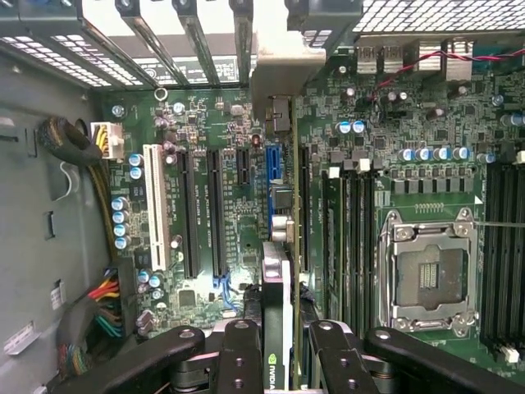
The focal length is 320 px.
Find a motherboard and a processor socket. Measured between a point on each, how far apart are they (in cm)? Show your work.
Motherboard: at (398, 158), depth: about 23.3 cm
Processor socket: at (427, 267), depth: about 24.2 cm
Offset across the image: about 8.5 cm
Depth offset = 24.2 - 23.3 = 0.9 cm
Total distance = sqrt(offset across the image^2 + depth offset^2) = sqrt(8.5^2 + 0.9^2) = 8.5 cm
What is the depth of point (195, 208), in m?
0.23
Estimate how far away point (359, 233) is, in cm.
23.7
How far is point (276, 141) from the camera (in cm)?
22.8
